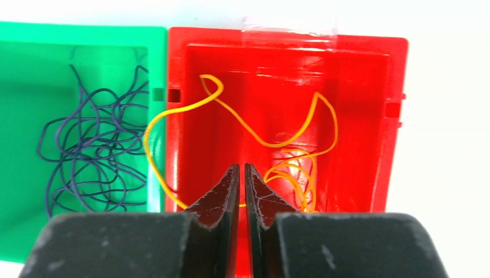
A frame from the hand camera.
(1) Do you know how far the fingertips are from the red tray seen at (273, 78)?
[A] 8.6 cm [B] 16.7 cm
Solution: A
